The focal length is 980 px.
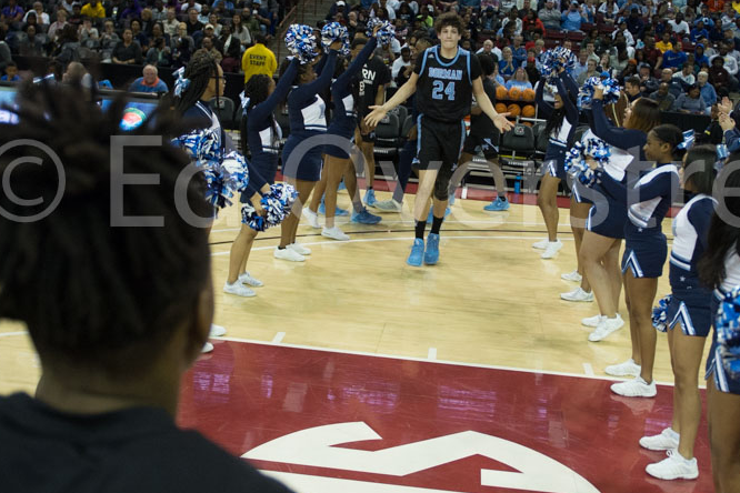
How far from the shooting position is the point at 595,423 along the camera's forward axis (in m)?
5.28

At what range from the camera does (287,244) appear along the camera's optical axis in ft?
27.7

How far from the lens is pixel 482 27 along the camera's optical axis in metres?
17.8

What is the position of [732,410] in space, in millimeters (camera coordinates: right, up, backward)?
(1296, -586, -3485)

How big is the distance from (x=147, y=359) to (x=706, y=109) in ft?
47.1

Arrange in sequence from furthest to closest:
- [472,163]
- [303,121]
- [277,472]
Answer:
[472,163]
[303,121]
[277,472]

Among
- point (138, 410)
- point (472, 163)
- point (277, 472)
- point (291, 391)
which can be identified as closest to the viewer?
point (138, 410)

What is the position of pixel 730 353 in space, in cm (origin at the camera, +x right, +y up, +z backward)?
(95, -28, -257)

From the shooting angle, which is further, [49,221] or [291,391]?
[291,391]

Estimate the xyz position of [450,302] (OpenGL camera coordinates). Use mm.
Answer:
(613, -422, -7474)

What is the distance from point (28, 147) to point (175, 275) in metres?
0.24

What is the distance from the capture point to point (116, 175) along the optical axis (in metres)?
1.20

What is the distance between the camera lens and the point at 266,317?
6873 mm

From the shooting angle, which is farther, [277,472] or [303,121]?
[303,121]

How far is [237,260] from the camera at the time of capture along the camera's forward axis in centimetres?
711

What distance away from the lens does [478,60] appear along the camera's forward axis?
8544 millimetres

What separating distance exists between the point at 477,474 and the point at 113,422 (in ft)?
12.0

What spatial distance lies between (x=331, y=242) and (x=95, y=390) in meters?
8.08

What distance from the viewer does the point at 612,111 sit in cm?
785

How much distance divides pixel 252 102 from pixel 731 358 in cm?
552

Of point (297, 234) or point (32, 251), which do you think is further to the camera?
point (297, 234)

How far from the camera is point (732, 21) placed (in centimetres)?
1848

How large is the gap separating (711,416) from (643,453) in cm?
139
